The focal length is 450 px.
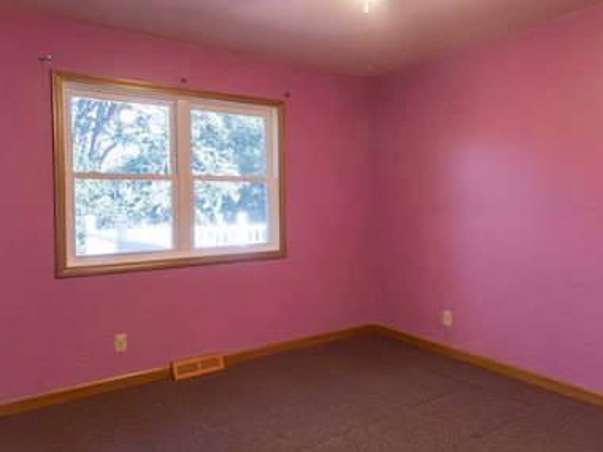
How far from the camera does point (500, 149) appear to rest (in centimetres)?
327

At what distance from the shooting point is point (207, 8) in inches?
105

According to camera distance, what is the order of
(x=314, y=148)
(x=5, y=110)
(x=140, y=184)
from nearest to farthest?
(x=5, y=110) → (x=140, y=184) → (x=314, y=148)

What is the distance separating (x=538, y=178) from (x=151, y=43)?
9.45 feet

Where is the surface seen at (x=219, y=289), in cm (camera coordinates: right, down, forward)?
(-64, 49, 356)

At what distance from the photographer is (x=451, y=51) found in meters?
3.52

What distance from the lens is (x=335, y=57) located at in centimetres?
367

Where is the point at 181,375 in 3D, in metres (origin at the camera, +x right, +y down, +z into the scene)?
(-0.88, 1.09, 3.32)

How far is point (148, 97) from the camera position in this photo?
3.22m

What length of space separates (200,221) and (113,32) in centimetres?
146

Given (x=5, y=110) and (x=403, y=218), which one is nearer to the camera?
(x=5, y=110)

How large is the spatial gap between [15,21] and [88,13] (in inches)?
17.1

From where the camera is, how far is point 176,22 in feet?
9.46

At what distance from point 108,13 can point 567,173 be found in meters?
3.10

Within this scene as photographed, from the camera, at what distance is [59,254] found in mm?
2899

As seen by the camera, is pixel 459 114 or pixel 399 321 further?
pixel 399 321

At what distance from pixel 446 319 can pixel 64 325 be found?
2.87m

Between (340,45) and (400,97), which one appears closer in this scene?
(340,45)

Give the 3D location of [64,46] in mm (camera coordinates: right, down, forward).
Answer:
(-1527, -1161, 2851)

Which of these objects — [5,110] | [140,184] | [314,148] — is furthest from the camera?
[314,148]

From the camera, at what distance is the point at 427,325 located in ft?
12.8

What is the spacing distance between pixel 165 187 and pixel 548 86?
9.14ft

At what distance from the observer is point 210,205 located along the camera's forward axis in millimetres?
3572
